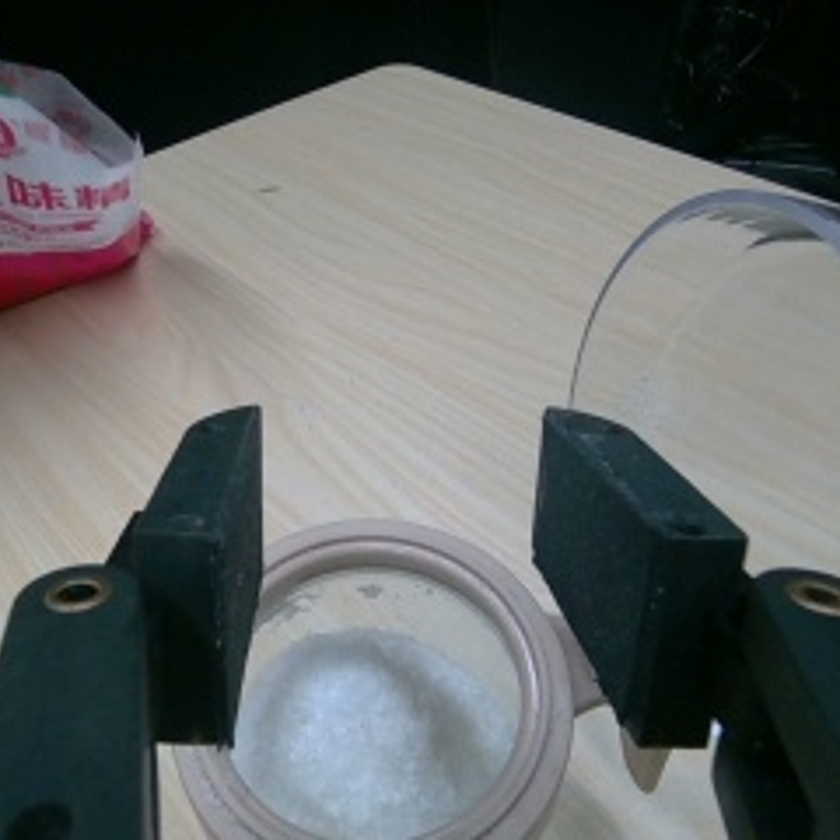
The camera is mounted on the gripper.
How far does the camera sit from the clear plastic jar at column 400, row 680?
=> 7.0 inches
